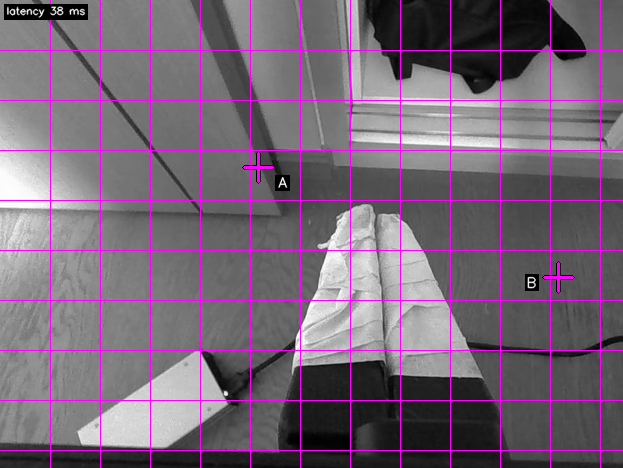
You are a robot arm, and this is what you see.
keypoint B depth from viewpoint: 71 centimetres
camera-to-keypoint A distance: 66 centimetres
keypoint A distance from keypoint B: 55 centimetres
